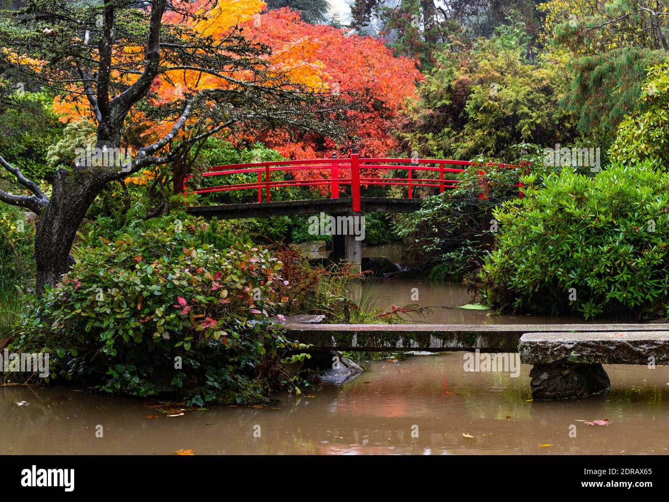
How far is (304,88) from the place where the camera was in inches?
339

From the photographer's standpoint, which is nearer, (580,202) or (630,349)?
(630,349)

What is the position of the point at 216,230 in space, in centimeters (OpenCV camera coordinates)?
(-130, -23, 822)

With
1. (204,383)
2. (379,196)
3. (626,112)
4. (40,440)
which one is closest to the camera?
(40,440)

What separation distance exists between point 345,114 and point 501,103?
1146 centimetres

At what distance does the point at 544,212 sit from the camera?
34.7 ft

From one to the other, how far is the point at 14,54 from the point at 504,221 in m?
7.63

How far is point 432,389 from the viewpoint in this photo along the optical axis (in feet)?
23.0

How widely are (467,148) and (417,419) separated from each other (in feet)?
45.8

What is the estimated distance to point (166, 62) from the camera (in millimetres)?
9678

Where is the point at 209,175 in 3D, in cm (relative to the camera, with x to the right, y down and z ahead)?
(-296, -179, 1765)

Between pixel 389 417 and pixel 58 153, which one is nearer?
pixel 389 417

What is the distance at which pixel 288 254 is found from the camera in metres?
8.35

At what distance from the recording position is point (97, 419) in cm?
588

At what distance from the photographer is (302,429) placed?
569cm

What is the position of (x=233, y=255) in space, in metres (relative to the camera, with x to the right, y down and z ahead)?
(-0.90, 0.04, 6.62)

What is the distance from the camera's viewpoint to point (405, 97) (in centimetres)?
2143

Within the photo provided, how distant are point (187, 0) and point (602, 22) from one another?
12.3m

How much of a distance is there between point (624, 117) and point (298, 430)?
10557 mm

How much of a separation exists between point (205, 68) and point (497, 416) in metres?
5.22

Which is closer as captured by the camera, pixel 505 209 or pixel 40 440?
pixel 40 440

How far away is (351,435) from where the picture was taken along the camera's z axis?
5480 mm

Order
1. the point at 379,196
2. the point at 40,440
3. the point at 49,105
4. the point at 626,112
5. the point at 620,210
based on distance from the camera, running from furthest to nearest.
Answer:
the point at 379,196
the point at 49,105
the point at 626,112
the point at 620,210
the point at 40,440
